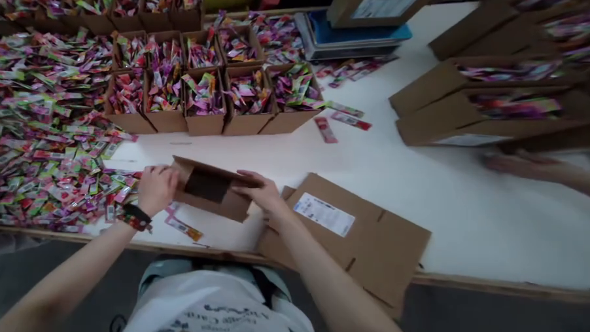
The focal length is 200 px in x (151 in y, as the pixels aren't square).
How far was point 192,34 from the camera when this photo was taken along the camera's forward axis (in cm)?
52.3

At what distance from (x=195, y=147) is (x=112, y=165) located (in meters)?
0.292

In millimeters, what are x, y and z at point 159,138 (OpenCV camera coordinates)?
(-408, -106, 581)

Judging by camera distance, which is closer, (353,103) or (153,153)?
(153,153)

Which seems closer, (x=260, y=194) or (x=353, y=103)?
(x=260, y=194)

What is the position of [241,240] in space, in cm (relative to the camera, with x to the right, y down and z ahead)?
(-13.1, 26.1, 59.0)

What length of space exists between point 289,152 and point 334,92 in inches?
12.92

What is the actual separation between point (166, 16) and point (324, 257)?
94.3cm

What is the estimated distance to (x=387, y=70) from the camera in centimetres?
93.1

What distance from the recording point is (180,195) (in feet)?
1.314

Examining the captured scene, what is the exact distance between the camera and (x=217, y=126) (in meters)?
0.570

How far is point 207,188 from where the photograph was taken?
562 millimetres

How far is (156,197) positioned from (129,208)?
0.059 m

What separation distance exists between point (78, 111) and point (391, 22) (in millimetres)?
1072

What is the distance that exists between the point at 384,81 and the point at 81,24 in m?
1.122

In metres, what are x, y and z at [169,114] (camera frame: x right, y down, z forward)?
(-0.293, -0.173, 0.457)

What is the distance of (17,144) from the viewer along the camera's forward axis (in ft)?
1.026

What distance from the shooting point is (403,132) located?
0.860 m

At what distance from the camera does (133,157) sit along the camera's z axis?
0.536 m

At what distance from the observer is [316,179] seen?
734mm
